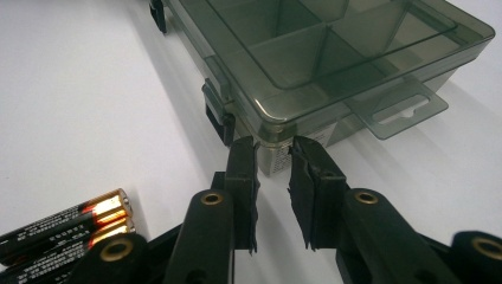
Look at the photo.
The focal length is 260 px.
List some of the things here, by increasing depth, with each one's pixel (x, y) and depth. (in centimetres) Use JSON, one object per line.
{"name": "black battery", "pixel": [56, 264], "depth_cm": 9.8}
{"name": "black battery", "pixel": [19, 246], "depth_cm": 10.2}
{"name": "clear plastic organizer box", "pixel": [327, 71], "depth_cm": 11.4}

